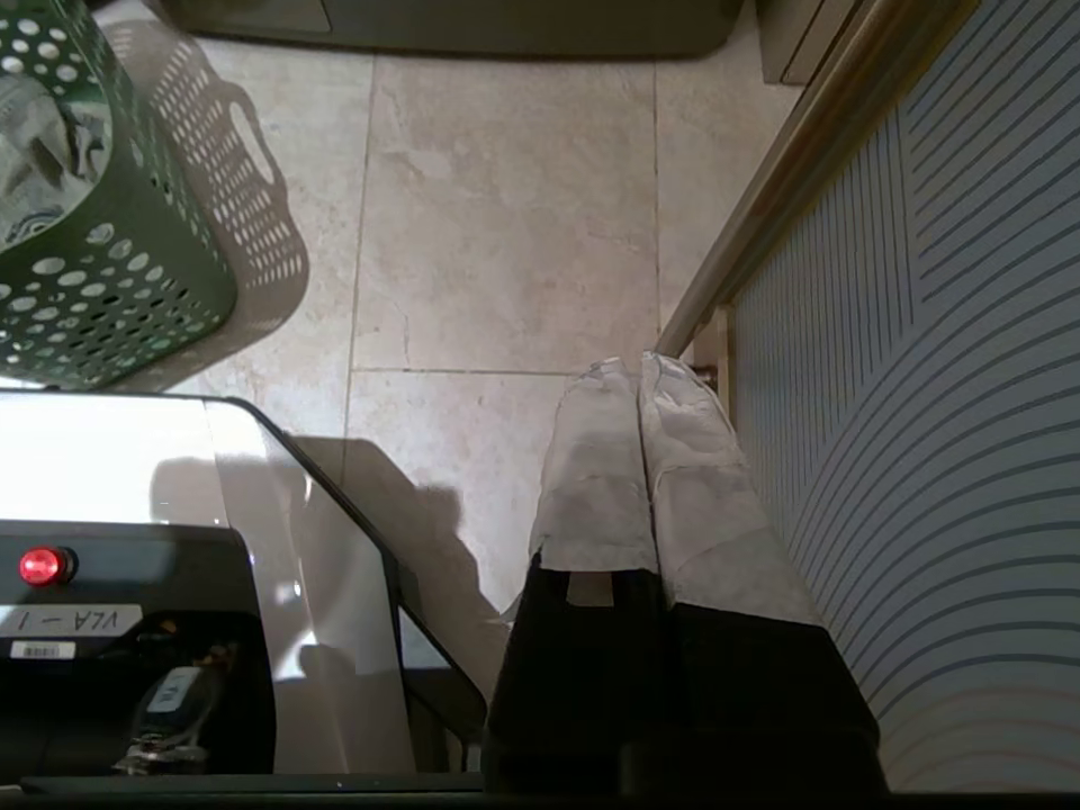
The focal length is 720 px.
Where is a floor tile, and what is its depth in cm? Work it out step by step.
Location: (509, 237)
Endpoints: (364, 212), (652, 217)
Span in pixels = √((652 − 364)² + (217 − 212)²) = 288 px
Actual span ≈ 32.1 cm
Depth = focal length × actual span ÷ span in pixels = 720 × 32.1 ÷ 288 = 80.2 cm
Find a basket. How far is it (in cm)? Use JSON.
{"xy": [59, 313], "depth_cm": 55.4}
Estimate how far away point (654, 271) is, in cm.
80.3
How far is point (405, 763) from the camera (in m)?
0.496
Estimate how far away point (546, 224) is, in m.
0.808
